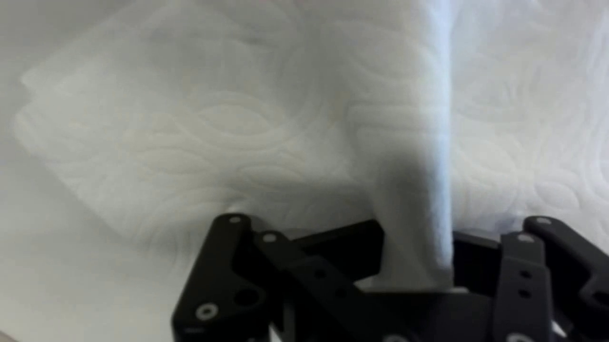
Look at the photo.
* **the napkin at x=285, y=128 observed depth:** 0.127 m.
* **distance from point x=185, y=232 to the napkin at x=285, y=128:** 0.058 m.
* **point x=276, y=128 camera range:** 0.127 m.
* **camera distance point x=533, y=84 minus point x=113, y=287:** -0.022 m.
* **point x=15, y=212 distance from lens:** 0.127 m.
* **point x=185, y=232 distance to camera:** 0.139 m.
